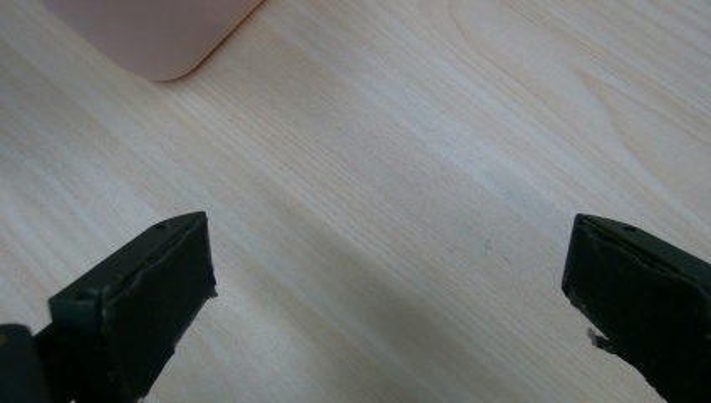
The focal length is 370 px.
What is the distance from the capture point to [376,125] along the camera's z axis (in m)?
0.15

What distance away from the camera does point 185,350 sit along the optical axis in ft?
0.44

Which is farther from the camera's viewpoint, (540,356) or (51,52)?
(51,52)

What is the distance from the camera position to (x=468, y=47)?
160 mm

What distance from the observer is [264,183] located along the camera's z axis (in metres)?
0.15

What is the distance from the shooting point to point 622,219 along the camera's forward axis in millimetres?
145

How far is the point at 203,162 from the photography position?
0.15 m

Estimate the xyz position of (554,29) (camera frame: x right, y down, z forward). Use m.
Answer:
(0.089, -0.077, 0.162)

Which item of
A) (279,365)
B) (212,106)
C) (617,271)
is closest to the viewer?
(617,271)

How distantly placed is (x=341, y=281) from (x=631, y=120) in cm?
13.9

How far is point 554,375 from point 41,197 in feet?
0.70

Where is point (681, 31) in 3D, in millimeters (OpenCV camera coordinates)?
(145, -75, 161)

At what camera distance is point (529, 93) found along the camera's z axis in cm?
15.6

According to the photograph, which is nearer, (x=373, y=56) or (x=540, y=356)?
(x=540, y=356)

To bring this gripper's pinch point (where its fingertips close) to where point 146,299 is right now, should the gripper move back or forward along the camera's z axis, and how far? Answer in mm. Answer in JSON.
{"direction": "back", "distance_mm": 48}

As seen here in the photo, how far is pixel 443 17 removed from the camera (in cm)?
16.3

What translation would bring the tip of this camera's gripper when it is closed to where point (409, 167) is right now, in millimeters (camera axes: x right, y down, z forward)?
(14, -20, 37)

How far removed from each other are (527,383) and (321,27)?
167 millimetres

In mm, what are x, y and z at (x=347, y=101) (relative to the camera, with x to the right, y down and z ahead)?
(-3, -42, 155)

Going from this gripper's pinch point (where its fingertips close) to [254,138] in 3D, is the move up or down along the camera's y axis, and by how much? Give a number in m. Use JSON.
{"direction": "up", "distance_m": 0.033}

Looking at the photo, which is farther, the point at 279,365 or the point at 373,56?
the point at 373,56

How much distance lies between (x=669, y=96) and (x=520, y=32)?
2.70 inches

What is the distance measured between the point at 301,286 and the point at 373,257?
0.03m

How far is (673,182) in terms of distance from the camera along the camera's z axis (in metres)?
0.15

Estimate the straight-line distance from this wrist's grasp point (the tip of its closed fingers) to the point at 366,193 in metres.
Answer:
0.04

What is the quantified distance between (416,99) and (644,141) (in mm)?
97

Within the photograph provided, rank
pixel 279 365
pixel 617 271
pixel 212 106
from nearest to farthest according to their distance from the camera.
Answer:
1. pixel 617 271
2. pixel 279 365
3. pixel 212 106
